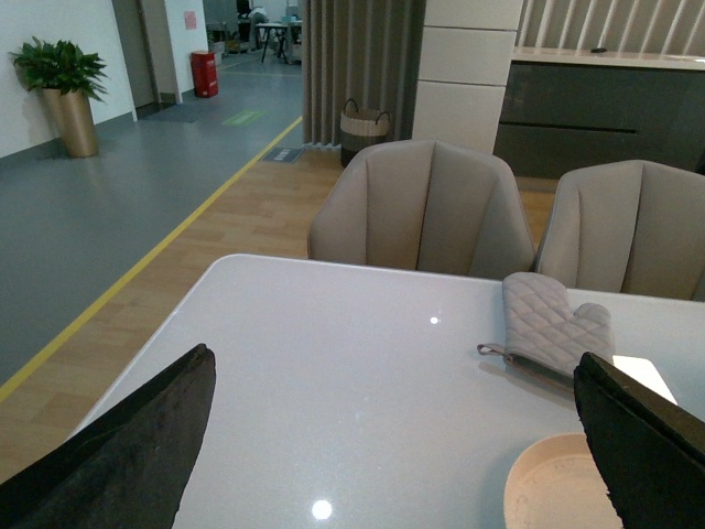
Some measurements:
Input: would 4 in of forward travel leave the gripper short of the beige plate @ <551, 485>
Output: Yes.
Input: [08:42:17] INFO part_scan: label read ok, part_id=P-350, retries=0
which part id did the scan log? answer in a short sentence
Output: the logged part id is P-350.
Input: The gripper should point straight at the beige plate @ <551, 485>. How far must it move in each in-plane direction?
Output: Right by 7.7 in; down by 13.6 in.
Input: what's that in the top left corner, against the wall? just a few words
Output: a potted green plant
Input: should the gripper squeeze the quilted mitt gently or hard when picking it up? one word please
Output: gently
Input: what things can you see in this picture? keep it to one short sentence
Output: there's a white table with an oven mitt and a plate on it, two chairs, a potted plant, a basket and a red bin-like container.
